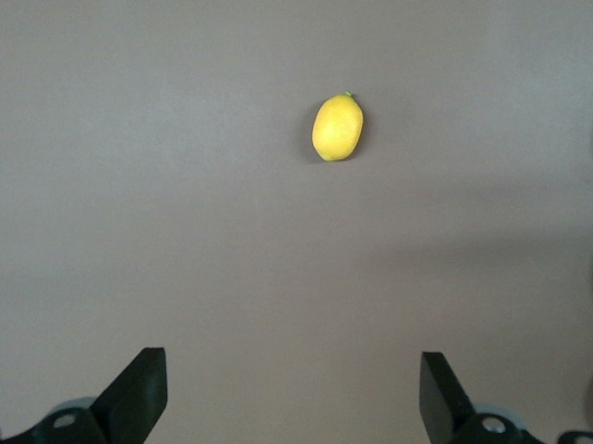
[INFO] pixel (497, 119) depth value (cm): 57.6
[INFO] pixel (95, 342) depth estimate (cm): 67.3
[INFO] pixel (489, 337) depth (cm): 62.3
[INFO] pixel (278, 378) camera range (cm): 65.9
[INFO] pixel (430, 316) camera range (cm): 62.5
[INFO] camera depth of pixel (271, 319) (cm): 64.6
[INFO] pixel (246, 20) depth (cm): 58.3
